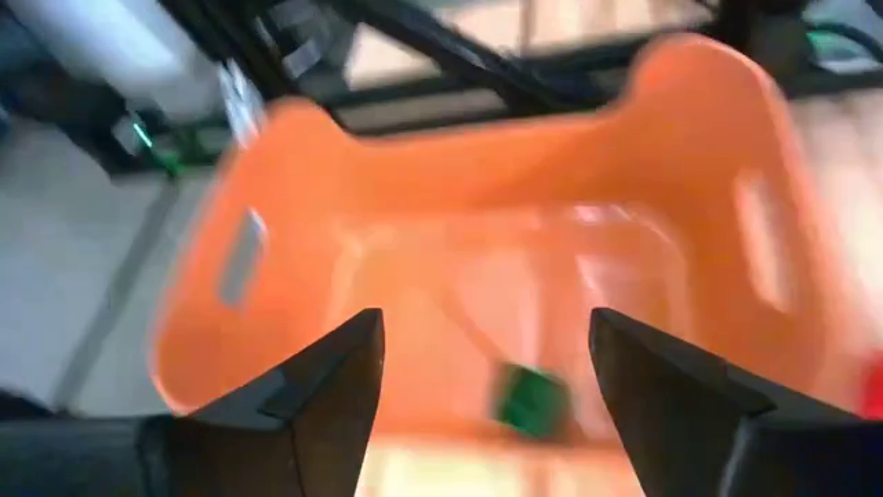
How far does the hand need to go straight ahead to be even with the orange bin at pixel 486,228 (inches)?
8.3 inches

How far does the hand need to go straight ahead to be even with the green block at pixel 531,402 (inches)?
4.4 inches

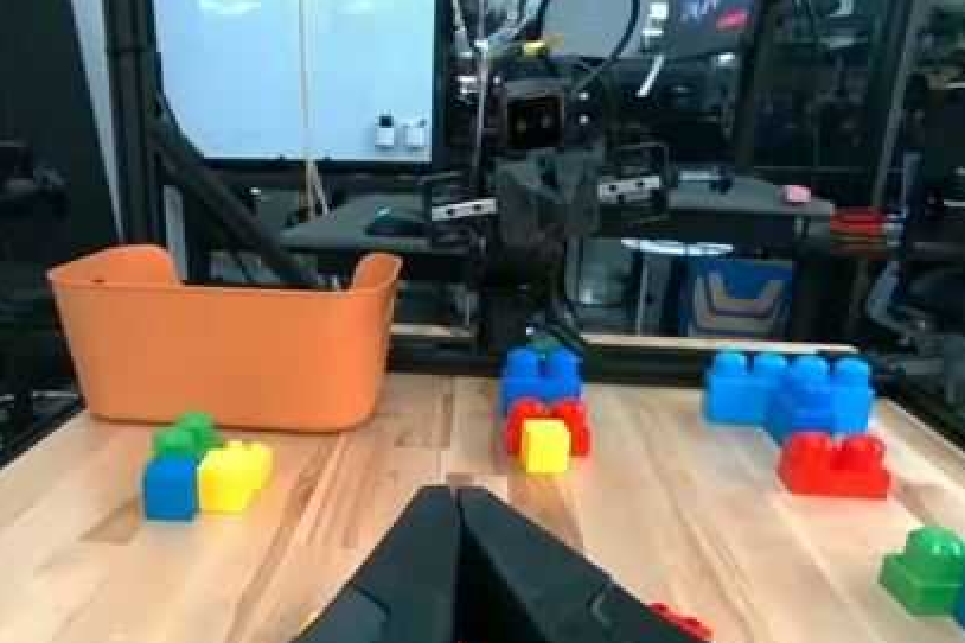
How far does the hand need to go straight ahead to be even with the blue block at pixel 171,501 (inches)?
12.9 inches

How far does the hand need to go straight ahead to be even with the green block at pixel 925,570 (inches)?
9.7 inches

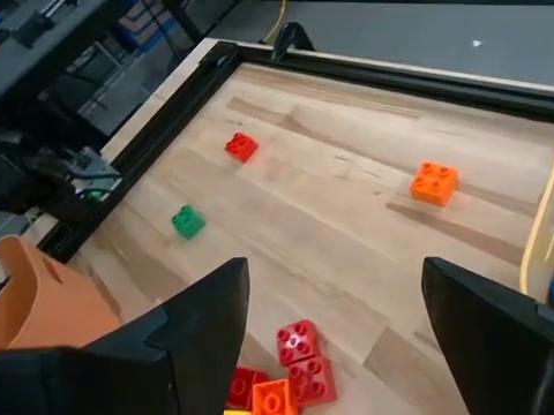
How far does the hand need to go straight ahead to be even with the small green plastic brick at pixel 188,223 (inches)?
13.1 inches

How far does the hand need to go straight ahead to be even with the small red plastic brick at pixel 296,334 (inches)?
6.6 inches

